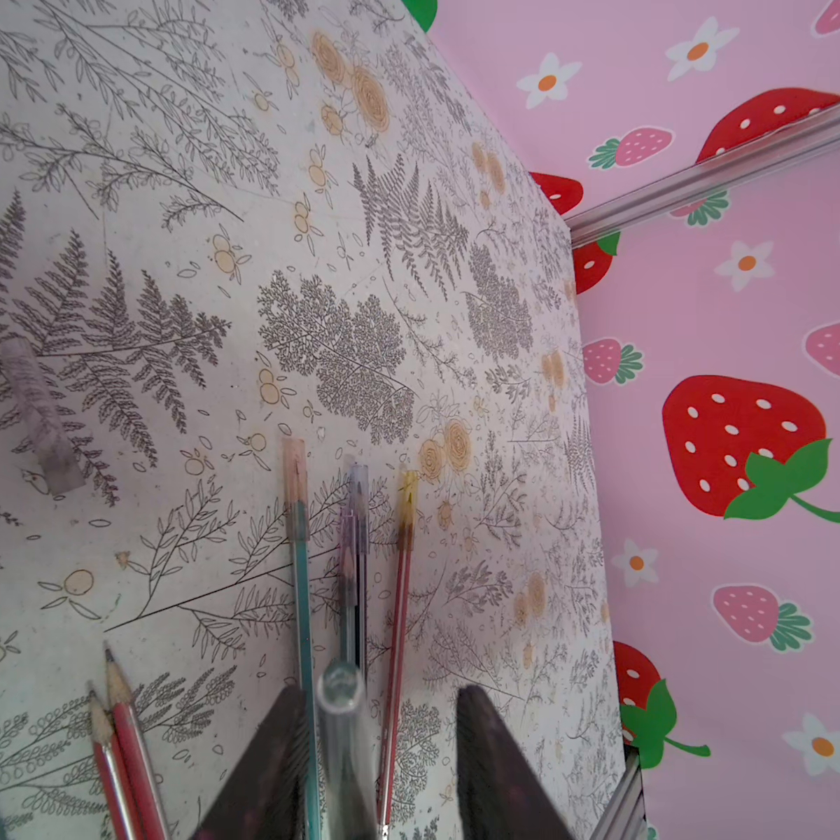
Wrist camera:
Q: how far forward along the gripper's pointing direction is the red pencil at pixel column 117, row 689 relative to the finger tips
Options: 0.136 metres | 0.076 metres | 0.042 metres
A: 0.042 metres
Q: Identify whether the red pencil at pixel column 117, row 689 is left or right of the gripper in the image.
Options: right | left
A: left
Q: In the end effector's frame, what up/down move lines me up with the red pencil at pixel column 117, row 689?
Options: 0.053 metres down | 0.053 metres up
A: 0.053 metres down
